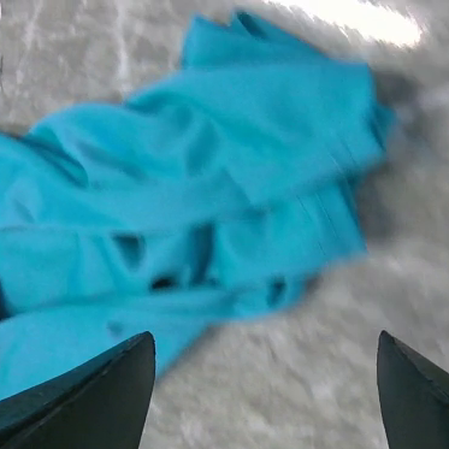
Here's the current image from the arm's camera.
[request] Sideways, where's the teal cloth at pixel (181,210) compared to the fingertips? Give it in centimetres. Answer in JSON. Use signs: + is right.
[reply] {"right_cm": -3.9}
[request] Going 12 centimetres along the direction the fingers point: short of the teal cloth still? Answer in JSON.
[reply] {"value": false}
